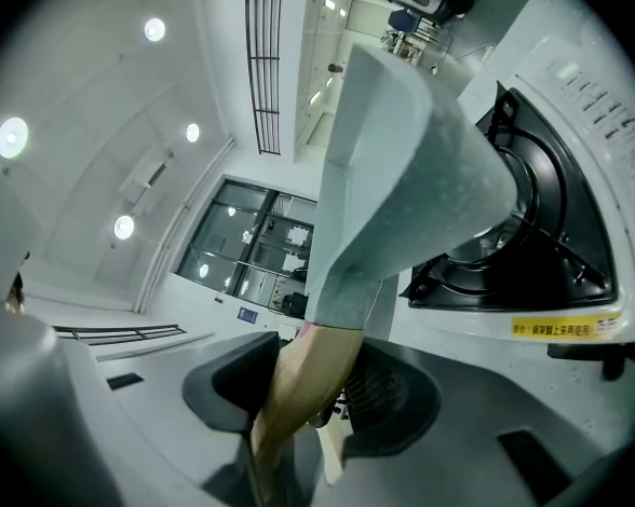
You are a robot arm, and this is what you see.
Of the spot at (214, 182) and the spot at (227, 296), nearest the camera position is the spot at (227, 296).
In camera coordinates, the spot at (451, 323) has a depth of 0.14 metres.
In camera coordinates, the spot at (229, 213) has a depth of 4.51 metres.
The spot at (291, 134) has a depth from the camera of 4.07 metres.
